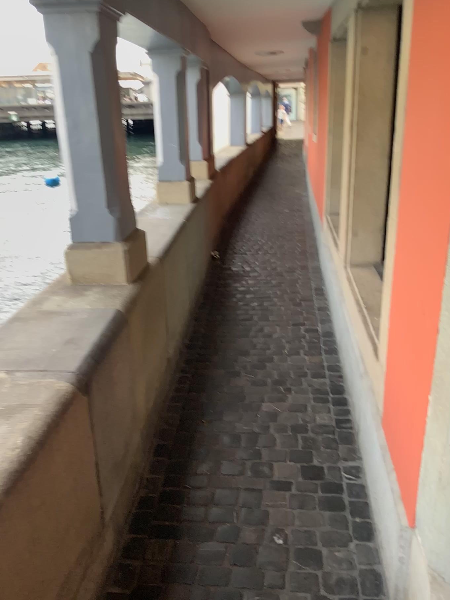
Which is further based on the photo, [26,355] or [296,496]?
[296,496]

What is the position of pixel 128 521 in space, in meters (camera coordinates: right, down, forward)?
(-0.37, 0.84, 2.01)

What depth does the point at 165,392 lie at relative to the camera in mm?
2826

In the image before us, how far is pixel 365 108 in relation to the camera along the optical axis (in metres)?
2.82

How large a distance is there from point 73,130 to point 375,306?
1.52 meters

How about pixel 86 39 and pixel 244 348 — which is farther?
pixel 244 348

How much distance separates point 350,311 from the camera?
8.90 ft

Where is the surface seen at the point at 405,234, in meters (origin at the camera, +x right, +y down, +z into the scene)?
(0.52, -0.19, 1.52)

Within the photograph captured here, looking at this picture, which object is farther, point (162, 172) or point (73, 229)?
point (162, 172)

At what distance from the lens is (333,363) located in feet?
10.1

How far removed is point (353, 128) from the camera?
116 inches

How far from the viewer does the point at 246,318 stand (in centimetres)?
376

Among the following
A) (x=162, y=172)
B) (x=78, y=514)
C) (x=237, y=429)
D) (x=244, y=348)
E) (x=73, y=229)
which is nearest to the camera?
(x=78, y=514)

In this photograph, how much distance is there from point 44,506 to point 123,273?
3.87 feet

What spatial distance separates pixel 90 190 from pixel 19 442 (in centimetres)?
125

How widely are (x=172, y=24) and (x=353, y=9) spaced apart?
1.05 meters

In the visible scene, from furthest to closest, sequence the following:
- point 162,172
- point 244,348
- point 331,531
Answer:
point 162,172
point 244,348
point 331,531

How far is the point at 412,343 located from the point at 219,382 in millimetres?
1618

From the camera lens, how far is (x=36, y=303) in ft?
6.91

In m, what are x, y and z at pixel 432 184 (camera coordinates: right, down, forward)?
(0.52, -0.29, 1.32)

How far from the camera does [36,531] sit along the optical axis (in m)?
1.26

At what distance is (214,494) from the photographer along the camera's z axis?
2.09 m

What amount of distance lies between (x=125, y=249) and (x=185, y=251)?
1388 millimetres
